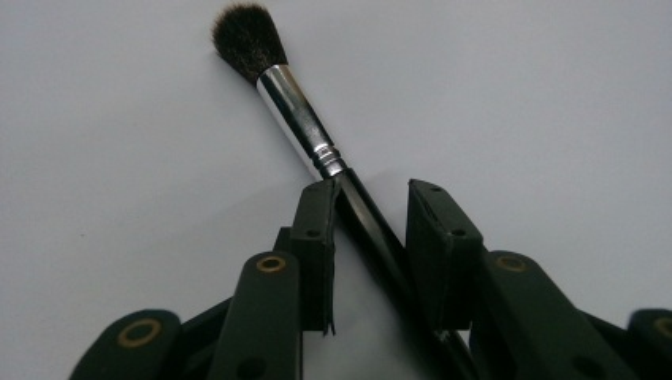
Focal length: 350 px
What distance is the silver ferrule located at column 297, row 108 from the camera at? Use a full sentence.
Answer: The camera is separated from the silver ferrule located at column 297, row 108 by 10.0 cm.
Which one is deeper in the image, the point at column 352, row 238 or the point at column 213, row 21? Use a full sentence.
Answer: For the point at column 213, row 21 versus the point at column 352, row 238, the deeper object is the point at column 213, row 21.
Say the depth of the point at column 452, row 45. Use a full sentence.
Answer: The point at column 452, row 45 is at a depth of 14.4 cm.
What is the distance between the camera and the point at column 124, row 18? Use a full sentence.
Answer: The point at column 124, row 18 lies at roughly 14.0 cm from the camera.
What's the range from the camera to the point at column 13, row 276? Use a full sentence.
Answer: The z-distance from the camera to the point at column 13, row 276 is 10.1 cm.
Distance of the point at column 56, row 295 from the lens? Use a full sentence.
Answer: The z-distance from the camera to the point at column 56, row 295 is 9.9 cm.
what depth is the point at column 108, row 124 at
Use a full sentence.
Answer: Measured from the camera, the point at column 108, row 124 is 12.1 cm away.
